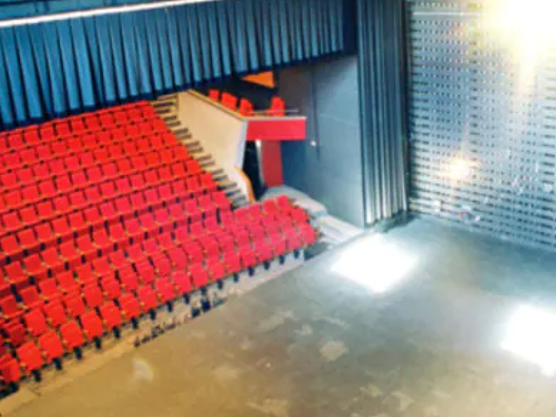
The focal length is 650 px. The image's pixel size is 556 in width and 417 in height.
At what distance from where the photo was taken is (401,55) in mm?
12399

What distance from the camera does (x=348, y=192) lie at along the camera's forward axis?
44.1 feet

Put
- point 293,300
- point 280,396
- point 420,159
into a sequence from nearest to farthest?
point 280,396, point 293,300, point 420,159

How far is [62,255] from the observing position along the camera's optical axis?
11.8 meters

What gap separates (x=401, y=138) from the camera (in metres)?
12.9

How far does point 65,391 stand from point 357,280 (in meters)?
4.87

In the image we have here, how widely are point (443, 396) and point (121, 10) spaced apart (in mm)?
6943

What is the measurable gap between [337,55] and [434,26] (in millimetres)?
1929

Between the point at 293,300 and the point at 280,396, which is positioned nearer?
the point at 280,396

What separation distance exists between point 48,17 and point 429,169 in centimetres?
766

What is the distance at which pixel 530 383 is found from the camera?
840 cm

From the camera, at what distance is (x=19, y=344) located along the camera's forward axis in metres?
9.99

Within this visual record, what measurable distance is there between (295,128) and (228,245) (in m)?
3.48

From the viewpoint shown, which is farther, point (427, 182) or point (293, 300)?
point (427, 182)

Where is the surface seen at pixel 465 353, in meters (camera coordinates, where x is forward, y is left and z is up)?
(9.12, -2.63, -2.03)

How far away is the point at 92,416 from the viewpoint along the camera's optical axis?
871 centimetres

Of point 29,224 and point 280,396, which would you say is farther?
point 29,224

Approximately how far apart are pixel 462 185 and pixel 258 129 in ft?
15.6

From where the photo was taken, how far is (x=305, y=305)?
1064 centimetres

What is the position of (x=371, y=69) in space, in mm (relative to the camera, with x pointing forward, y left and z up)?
(12161, -1797, 2658)

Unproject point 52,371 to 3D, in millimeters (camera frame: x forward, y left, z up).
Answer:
(9887, 3264, -2358)

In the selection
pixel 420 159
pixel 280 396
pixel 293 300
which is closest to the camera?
pixel 280 396

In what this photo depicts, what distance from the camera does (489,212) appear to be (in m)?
12.2
